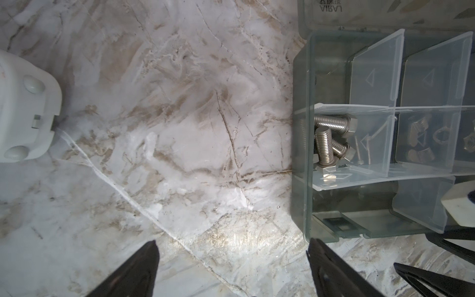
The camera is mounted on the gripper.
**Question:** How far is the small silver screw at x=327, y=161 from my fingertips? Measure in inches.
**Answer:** About 6.0 in

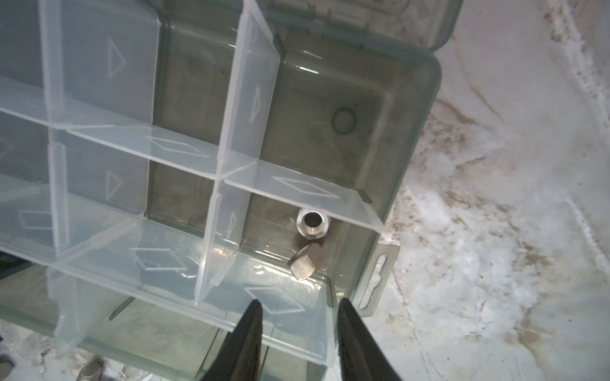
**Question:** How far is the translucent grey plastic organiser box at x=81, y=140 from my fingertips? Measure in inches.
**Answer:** About 4.9 in

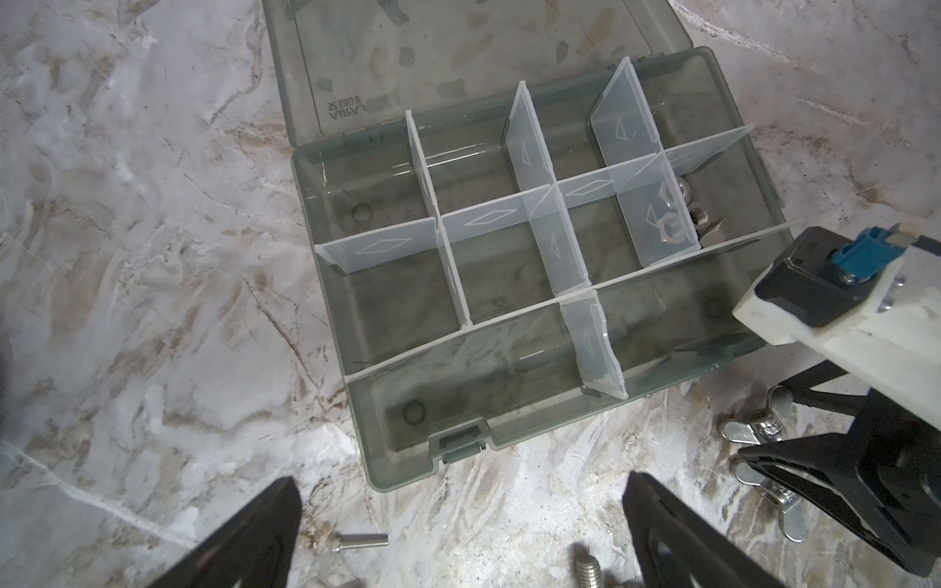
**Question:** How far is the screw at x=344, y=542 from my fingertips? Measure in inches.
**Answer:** About 6.9 in

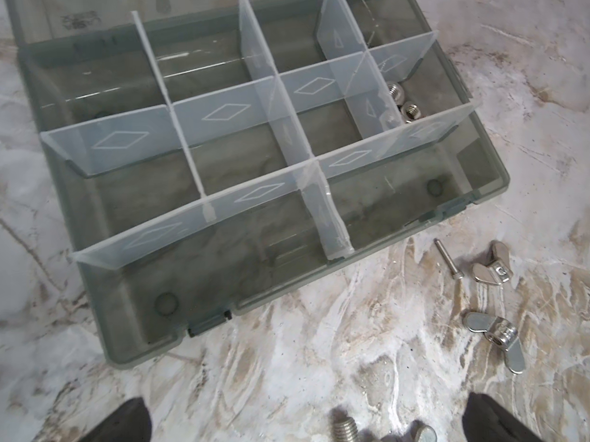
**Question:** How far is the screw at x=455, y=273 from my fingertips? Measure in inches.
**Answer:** About 8.6 in

